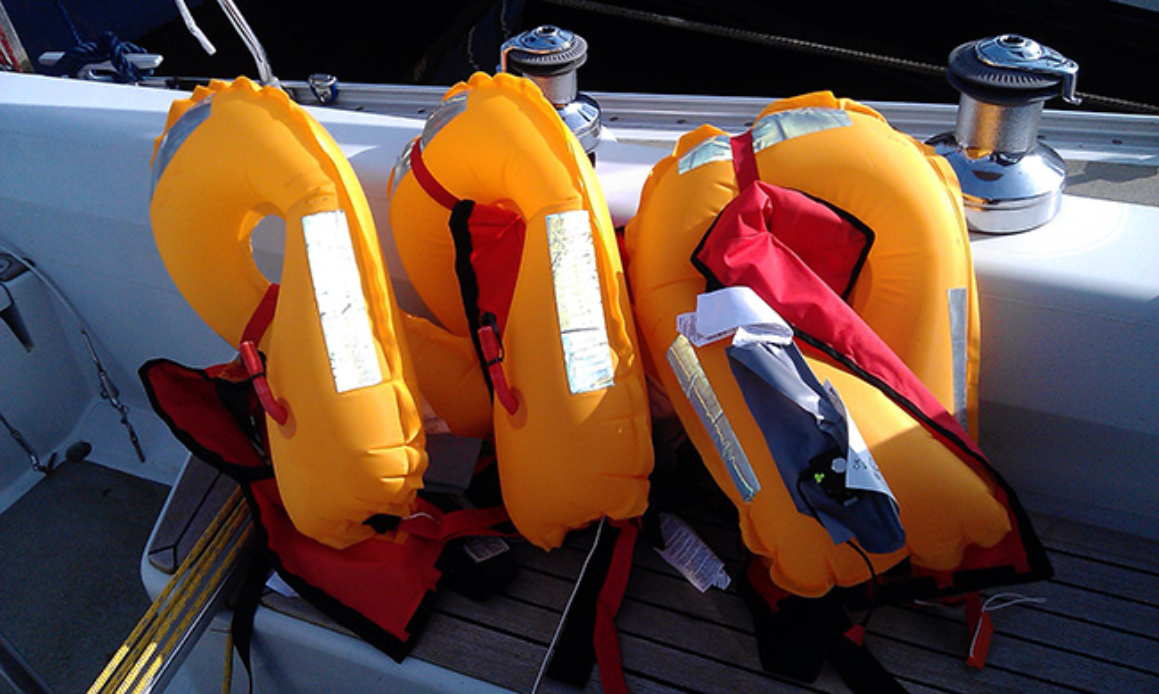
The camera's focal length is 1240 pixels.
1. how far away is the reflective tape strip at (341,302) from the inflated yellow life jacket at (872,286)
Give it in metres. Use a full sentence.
Measured in 3D, the distance from the inflated yellow life jacket at (872,286) to the reflective tape strip at (341,302) is 0.51 metres.
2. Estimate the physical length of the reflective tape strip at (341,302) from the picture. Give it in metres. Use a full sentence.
The object referred to as the reflective tape strip at (341,302) is roughly 0.17 metres long.
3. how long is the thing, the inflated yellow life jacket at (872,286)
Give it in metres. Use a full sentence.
Based on the photo, the length of the inflated yellow life jacket at (872,286) is estimated at 0.45 metres.
